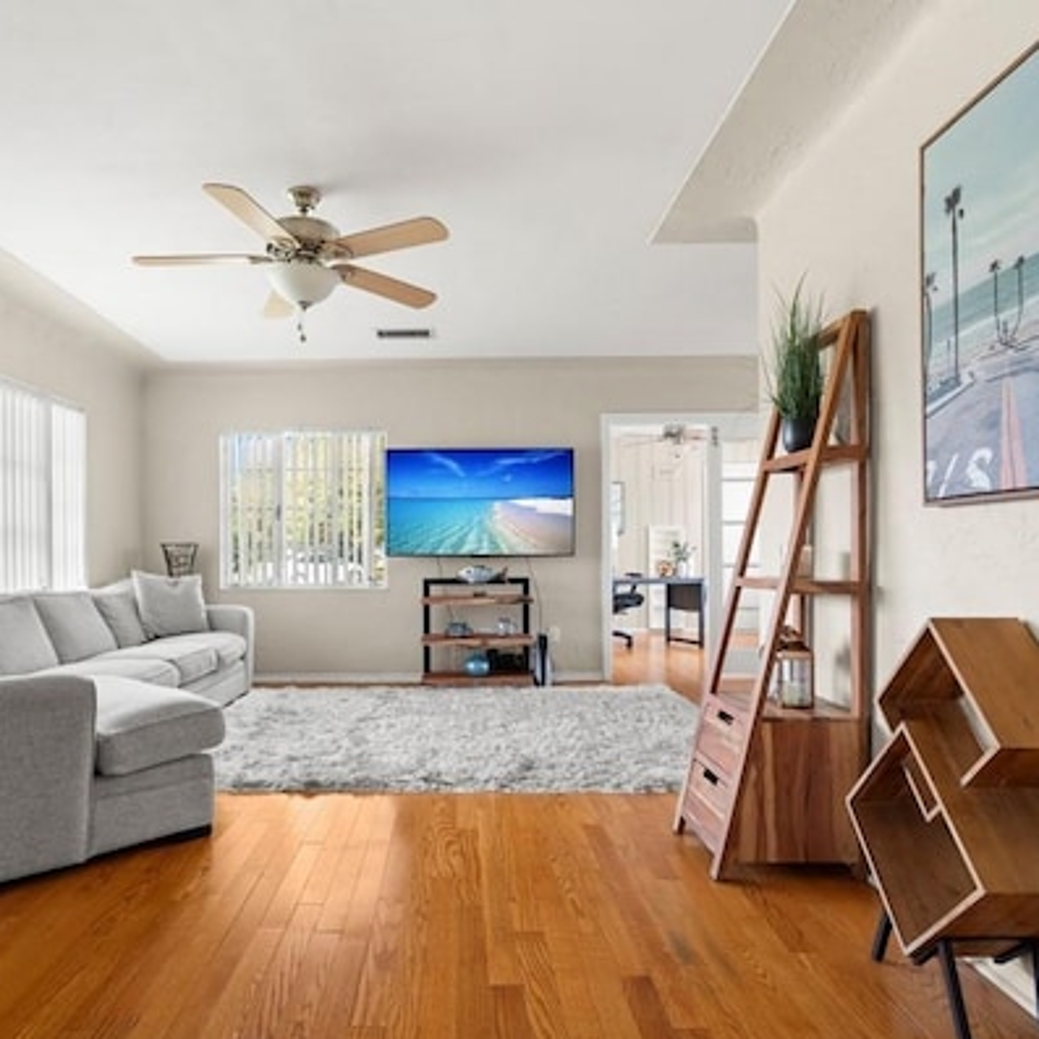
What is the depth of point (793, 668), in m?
2.600
